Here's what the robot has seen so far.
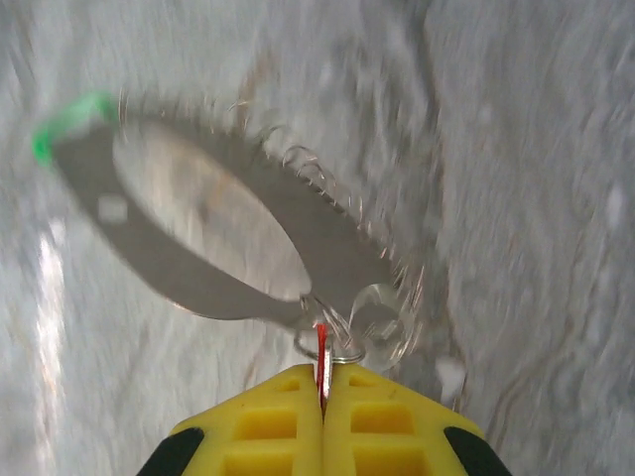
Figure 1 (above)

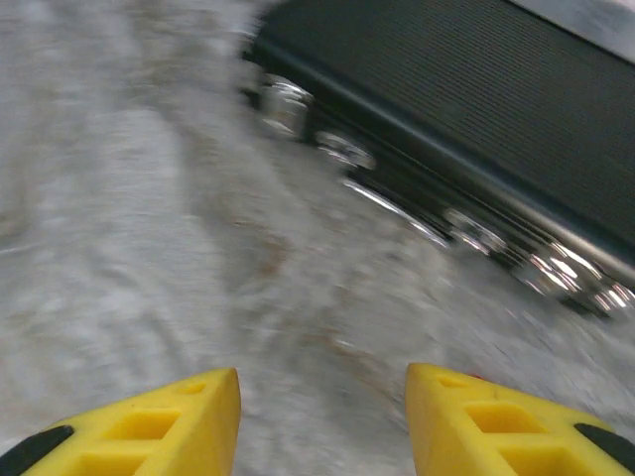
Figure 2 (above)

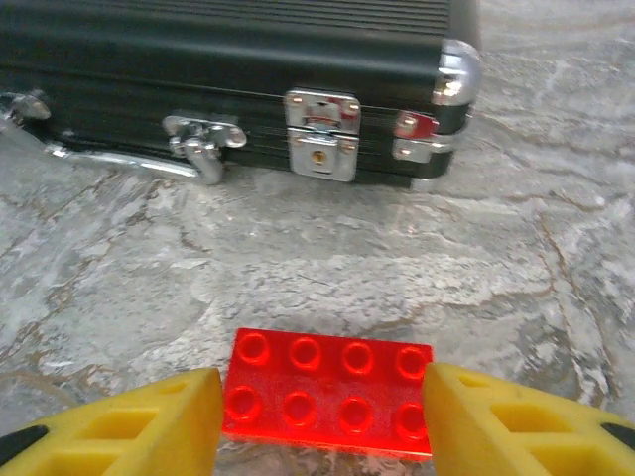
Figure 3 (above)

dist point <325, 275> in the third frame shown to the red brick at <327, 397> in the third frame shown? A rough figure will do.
About 6 cm apart.
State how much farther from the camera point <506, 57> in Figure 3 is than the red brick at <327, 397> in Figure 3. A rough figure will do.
Around 14 cm, I think.
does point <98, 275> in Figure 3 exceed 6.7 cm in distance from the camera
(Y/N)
Y.
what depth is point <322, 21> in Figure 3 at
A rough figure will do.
Estimated at 14 cm.
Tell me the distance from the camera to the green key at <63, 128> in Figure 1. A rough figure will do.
Its depth is about 21 cm.
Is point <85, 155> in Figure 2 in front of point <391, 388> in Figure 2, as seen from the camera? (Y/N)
N.
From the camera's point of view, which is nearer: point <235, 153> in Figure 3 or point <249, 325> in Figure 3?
Point <249, 325> in Figure 3 is in front.
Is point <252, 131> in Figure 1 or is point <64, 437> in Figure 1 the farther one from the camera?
Point <252, 131> in Figure 1 is the farther one.
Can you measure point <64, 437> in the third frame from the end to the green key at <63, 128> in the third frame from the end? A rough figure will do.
Just about 16 cm.
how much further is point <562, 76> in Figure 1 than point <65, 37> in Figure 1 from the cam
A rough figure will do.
7 cm.
